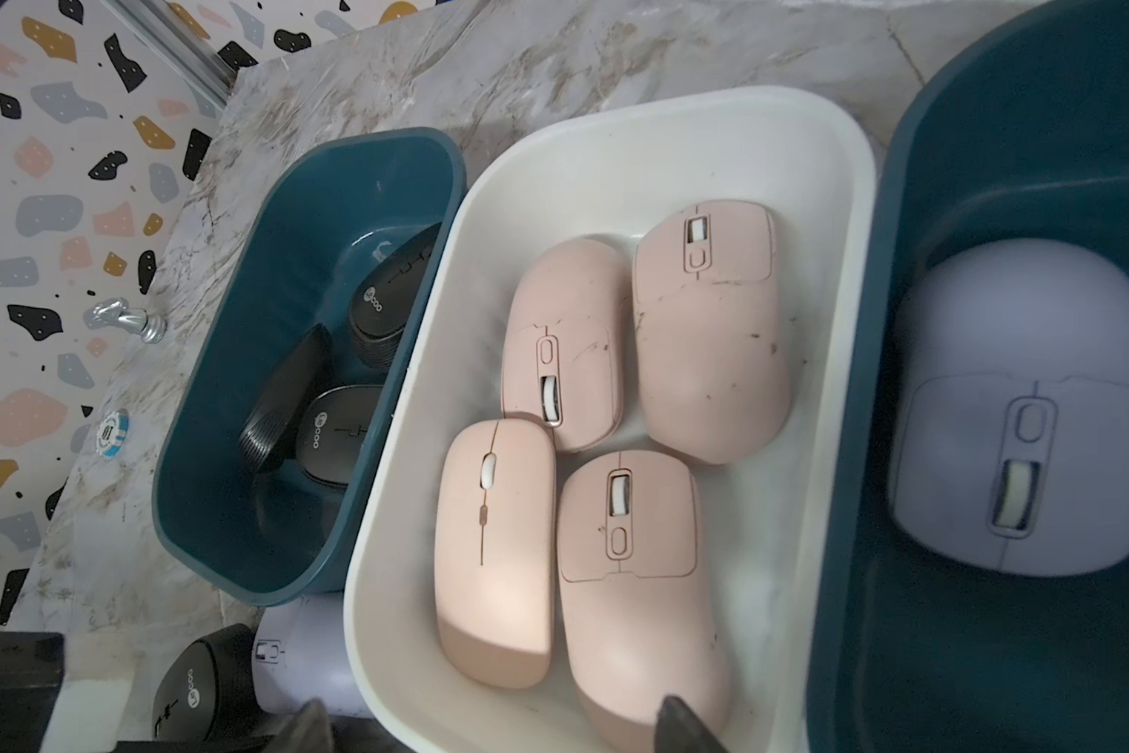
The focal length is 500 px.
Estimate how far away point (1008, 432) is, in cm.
14.4
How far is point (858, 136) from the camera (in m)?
0.157
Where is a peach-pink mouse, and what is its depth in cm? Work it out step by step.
Pixel: (640, 632)
Edges: (564, 620), (708, 593)
Size in the image = √((708 - 564)² + (620 - 593)²) = 147 px
True size ≈ 5.3 cm
Depth = focal length × true size / size in the image = 500 × 5.3 / 147 = 18.0 cm
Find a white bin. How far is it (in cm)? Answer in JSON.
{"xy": [601, 174], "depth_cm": 23.3}
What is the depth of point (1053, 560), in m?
0.143
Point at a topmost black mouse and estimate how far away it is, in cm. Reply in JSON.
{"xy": [383, 298], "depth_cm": 29.2}
